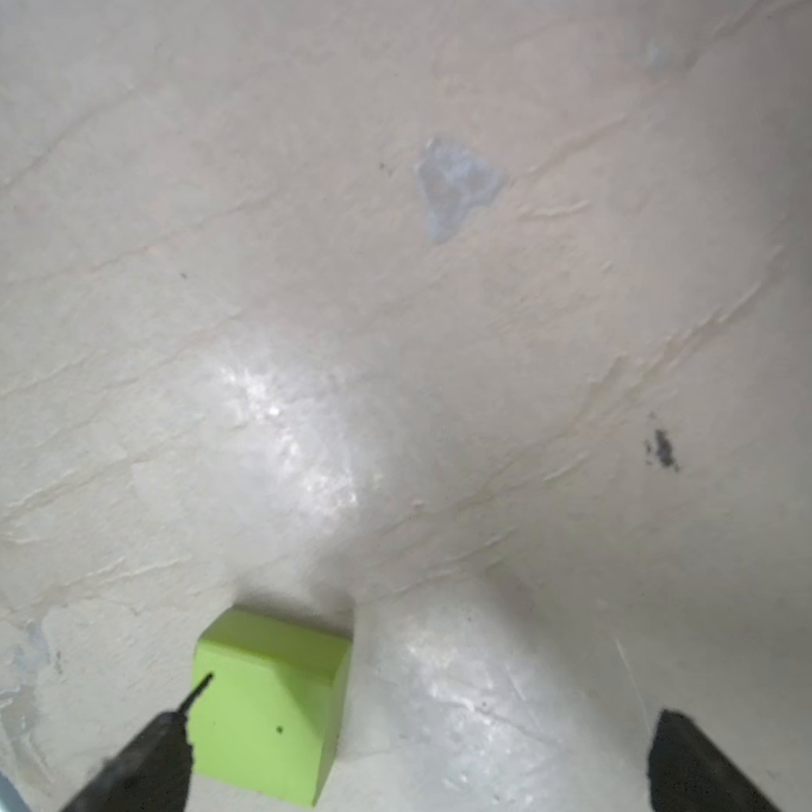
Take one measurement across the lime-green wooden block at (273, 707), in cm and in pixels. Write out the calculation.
Physical size: about 2.9 cm
Edges: (206, 690), (340, 725)
Size in pixels = sqrt((340 - 206)^2 + (725 - 690)^2) = 138 px
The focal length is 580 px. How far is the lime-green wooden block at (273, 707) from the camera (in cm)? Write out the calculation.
Depth = focal length * physical size / size in pixels = 580 * 2.9 / 138 = 12.2 cm
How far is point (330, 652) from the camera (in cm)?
12.6
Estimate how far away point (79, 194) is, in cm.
12.8
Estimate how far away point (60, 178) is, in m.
0.128
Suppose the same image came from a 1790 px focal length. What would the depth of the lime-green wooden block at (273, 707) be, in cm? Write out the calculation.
Depth = focal length * physical size / size in pixels = 1790 * 2.9 / 138 = 37.6 cm
